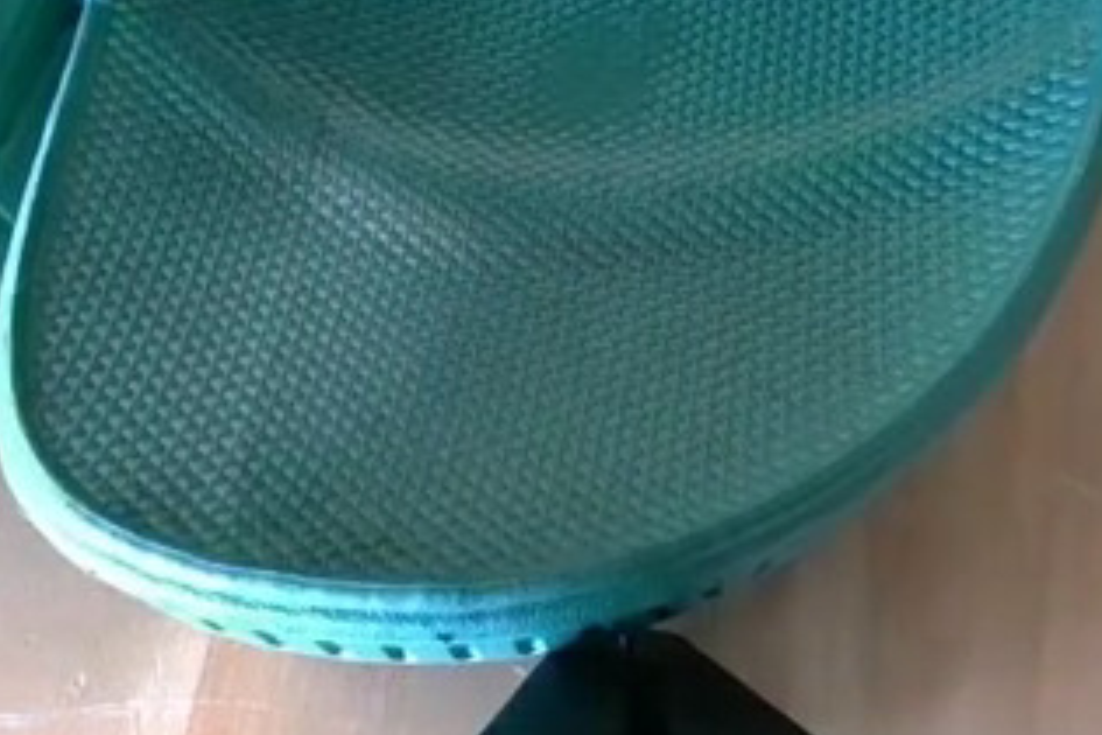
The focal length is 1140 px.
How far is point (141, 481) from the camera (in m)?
0.107
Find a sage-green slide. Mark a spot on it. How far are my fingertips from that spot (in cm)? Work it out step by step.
Where the fingertips would meet: pixel (642, 684), depth ≈ 11.0 cm
Sage-green slide: pixel (578, 148), depth ≈ 11.6 cm
Forward = object depth − fingertip depth = 11.6 − 11.0 = 0.6 cm
Right of the fingertips ≈ -0.6 cm
Down from the fingertips ≈ -5.4 cm
Distance = √(forward² + right² + down²) = √(0.6² + (-0.6)² + (-5.4)²) = 5.5 cm
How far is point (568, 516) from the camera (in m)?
0.104
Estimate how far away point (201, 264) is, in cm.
11.5
